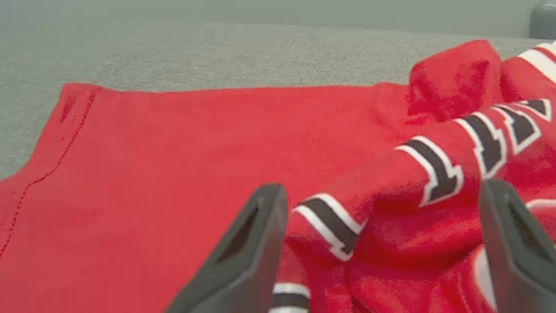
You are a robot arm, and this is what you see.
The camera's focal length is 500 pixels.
- From the camera's point of view, is the spot at <297, 299> or the spot at <7, 130> farther away?
(a) the spot at <297, 299>
(b) the spot at <7, 130>
- b
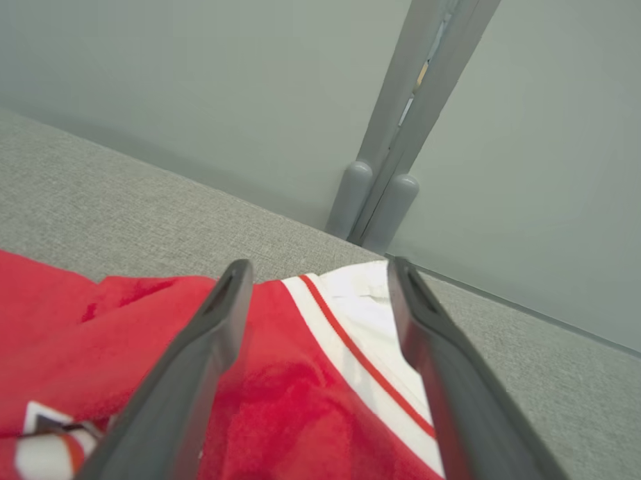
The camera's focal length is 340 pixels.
- From the camera's point of view, is the spot at <174, 100> or the spot at <606, 28> farther away?
(a) the spot at <174, 100>
(b) the spot at <606, 28>
- a
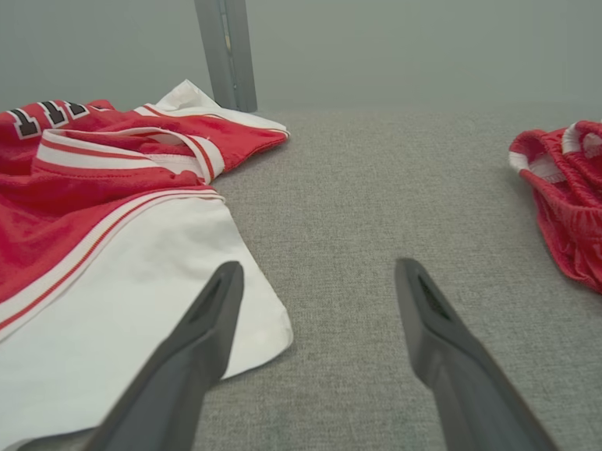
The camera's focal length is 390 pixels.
- From the camera's point of view, is the spot at <539, 158> or the spot at <291, 344> farther away?
(a) the spot at <539, 158>
(b) the spot at <291, 344>
- a
